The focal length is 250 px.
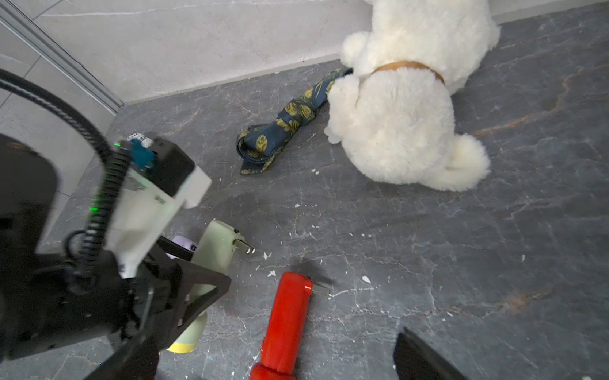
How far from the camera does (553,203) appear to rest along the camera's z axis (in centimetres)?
24.8

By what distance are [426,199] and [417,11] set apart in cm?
17.4

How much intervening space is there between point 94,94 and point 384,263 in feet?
2.740

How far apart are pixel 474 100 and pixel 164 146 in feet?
1.125

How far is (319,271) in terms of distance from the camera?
28.3cm

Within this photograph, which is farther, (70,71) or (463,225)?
(70,71)

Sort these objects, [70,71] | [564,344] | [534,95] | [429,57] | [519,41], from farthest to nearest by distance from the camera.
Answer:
[70,71]
[519,41]
[534,95]
[429,57]
[564,344]

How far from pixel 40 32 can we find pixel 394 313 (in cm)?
89.3

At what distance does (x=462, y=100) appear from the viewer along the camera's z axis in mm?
324

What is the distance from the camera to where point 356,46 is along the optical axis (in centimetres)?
34.0

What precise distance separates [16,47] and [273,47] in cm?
60.7

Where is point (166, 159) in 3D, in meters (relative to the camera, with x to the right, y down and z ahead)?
(-0.099, -0.020, 0.166)

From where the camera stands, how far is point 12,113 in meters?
0.505

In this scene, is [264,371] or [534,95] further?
[534,95]

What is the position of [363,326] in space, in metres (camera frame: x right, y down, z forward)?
(0.057, 0.127, 0.245)

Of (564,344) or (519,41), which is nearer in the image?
(564,344)

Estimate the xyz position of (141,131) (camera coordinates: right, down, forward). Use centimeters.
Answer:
(-39.3, -13.0, 55.6)

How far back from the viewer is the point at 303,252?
0.299 m

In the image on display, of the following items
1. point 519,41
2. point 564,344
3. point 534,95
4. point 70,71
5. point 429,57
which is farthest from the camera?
point 70,71

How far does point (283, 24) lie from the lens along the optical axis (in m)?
0.440

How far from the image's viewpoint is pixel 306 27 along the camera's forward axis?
0.437m

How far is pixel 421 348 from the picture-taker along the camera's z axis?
0.276 ft

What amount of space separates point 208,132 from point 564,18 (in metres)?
0.517
